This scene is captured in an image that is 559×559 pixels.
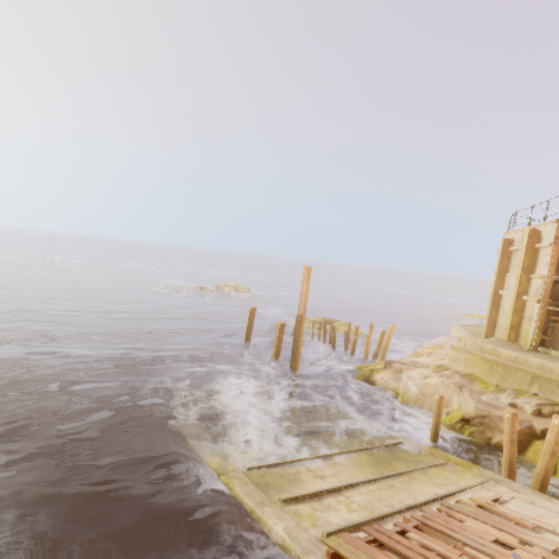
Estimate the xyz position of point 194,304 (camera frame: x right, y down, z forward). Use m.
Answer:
(-9.43, 3.02, 48.86)

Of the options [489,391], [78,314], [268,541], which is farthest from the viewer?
[78,314]

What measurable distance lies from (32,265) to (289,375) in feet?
227

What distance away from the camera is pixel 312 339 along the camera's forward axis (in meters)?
30.2

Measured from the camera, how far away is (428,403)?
17.3 metres

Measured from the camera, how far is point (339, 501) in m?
9.93

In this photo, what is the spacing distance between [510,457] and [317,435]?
558 cm

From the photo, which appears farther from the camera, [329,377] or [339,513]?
[329,377]

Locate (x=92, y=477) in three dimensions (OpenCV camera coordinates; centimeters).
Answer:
(-514, 546, 1152)

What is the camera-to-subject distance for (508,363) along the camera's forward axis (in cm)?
1683

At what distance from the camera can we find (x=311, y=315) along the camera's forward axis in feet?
164

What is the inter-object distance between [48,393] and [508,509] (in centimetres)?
1648

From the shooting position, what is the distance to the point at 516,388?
16.4 meters

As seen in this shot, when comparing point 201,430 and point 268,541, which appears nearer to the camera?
point 268,541

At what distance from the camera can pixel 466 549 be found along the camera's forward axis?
7.75 meters

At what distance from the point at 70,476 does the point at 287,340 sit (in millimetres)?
22965

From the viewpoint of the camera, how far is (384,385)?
19809 mm

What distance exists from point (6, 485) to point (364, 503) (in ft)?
29.3

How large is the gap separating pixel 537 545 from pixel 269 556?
513cm

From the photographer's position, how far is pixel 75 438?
1372cm

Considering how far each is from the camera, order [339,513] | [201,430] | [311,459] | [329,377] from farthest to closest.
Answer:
[329,377], [201,430], [311,459], [339,513]

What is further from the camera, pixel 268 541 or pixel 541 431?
pixel 541 431

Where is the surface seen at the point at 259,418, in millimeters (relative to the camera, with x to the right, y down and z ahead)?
(-706, 4983, 15247)
